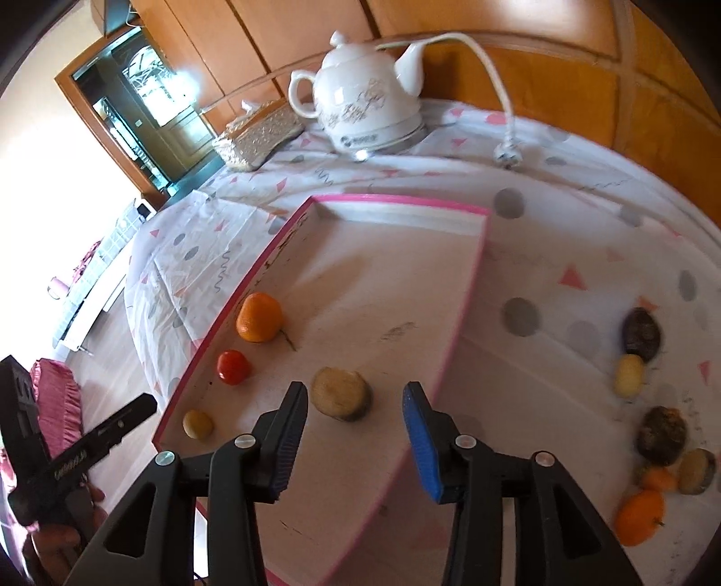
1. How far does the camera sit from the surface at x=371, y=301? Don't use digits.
Twenty-one centimetres.
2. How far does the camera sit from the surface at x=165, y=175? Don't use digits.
Two hundred ninety-one centimetres.
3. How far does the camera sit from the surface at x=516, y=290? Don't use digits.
Eighteen centimetres.
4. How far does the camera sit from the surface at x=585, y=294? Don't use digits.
Sixteen centimetres.
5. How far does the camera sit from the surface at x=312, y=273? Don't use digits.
Twenty-five centimetres.
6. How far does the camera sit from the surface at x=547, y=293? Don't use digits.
Seventeen centimetres.
